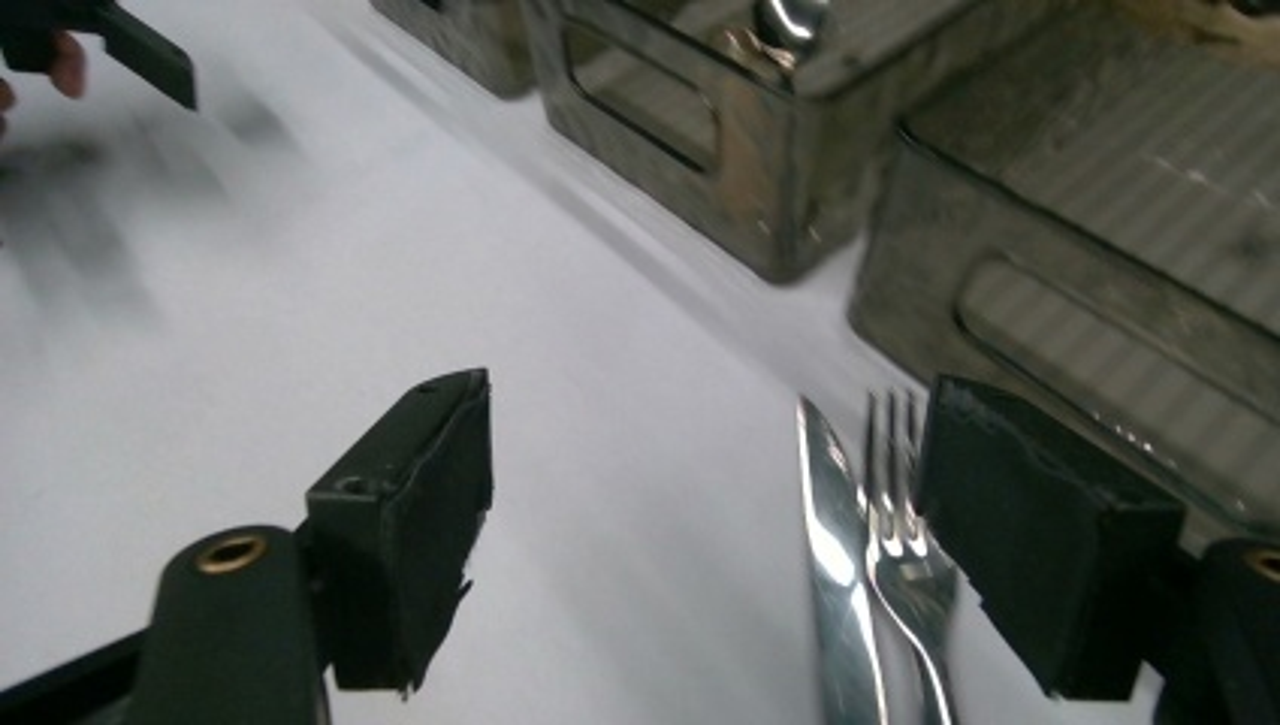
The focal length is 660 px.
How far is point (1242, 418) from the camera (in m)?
0.192
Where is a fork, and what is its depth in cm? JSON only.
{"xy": [910, 566], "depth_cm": 17.5}
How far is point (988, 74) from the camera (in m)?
0.179
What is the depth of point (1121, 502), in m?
0.064
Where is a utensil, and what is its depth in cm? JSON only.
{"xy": [849, 657], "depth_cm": 16.5}
